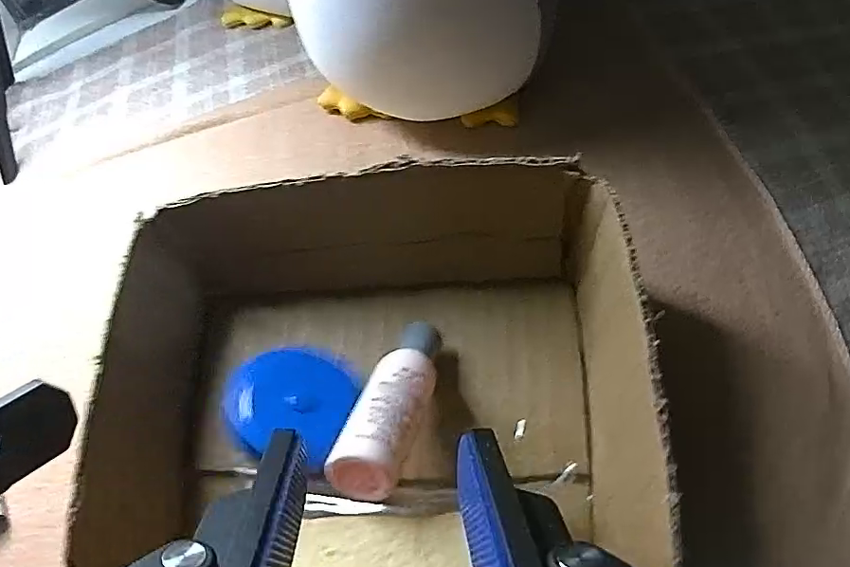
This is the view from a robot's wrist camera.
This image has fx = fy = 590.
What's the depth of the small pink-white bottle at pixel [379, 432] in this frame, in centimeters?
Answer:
I'd estimate 17.9 cm.
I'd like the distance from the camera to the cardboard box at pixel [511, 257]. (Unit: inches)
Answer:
Roughly 8.8 in from the viewpoint.
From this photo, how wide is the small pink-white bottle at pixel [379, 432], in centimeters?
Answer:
2.2 cm or so.
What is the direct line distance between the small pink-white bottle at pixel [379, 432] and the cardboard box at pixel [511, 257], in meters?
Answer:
Roughly 0.089 m in a straight line.
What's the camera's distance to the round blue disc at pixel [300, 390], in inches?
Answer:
Approximately 8.2 in.
